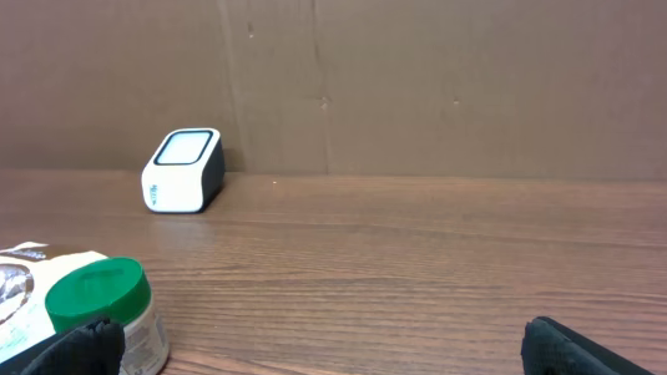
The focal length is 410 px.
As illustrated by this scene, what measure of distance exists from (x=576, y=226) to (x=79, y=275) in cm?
50.3

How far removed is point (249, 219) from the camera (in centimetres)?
53.8

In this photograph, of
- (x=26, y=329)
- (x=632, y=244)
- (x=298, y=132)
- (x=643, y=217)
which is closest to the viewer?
(x=26, y=329)

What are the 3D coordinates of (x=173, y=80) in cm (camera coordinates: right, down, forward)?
(-26.2, -17.6, 66.1)

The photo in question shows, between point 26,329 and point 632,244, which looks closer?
point 26,329

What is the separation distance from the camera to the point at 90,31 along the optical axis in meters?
0.664

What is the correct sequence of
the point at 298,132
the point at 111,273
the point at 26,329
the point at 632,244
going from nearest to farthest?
the point at 111,273 < the point at 26,329 < the point at 632,244 < the point at 298,132

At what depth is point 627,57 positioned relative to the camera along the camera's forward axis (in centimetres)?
49.5

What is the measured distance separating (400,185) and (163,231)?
33.6 cm

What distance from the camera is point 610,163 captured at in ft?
1.816

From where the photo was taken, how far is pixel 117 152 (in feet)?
2.492

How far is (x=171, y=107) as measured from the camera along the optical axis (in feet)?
2.247

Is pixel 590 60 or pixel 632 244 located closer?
pixel 632 244

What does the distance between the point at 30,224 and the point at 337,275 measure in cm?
46.6

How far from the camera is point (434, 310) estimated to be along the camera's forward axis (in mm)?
360

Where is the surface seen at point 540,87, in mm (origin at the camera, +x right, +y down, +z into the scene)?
(273, -132, 533)

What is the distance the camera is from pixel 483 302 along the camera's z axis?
0.366 metres

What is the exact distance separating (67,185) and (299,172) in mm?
412

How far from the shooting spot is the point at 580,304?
1.161 feet

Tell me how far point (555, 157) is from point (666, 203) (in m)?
0.136

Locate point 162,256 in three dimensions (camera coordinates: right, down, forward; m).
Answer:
(-0.201, 0.081, 0.473)

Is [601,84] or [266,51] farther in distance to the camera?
[266,51]

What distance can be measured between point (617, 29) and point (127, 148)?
0.783m
